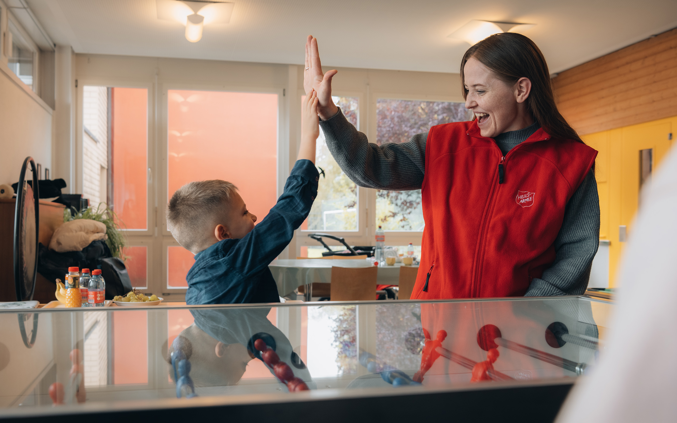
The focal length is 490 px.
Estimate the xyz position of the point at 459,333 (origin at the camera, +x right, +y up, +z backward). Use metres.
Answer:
(0.17, -0.17, -0.71)

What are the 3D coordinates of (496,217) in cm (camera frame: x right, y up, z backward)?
(37, -1, -114)

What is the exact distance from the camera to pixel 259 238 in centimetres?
123

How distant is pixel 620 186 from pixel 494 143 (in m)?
5.02

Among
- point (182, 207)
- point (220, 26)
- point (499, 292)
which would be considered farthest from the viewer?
point (220, 26)

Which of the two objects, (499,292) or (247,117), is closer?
(499,292)

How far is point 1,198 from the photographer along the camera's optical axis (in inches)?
134

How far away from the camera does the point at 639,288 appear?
0.69ft

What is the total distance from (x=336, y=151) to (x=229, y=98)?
5316mm

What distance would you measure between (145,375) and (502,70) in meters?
1.03

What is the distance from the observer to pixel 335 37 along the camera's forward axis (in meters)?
5.25

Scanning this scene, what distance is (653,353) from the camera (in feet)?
0.67

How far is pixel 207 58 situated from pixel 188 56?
23 centimetres

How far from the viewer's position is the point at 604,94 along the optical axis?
5.80m

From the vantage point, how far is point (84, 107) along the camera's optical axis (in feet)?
19.3

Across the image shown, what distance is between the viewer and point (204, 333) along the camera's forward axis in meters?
0.68

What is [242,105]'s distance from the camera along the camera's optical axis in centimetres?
624

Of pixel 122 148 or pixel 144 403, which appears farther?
pixel 122 148

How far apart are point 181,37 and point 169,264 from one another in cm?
265

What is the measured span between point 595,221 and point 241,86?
18.3ft

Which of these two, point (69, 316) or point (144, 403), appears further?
point (69, 316)

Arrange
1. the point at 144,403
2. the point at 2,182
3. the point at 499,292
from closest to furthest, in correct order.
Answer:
1. the point at 144,403
2. the point at 499,292
3. the point at 2,182

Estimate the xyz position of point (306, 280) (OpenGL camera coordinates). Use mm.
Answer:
(-235, -505, -3605)
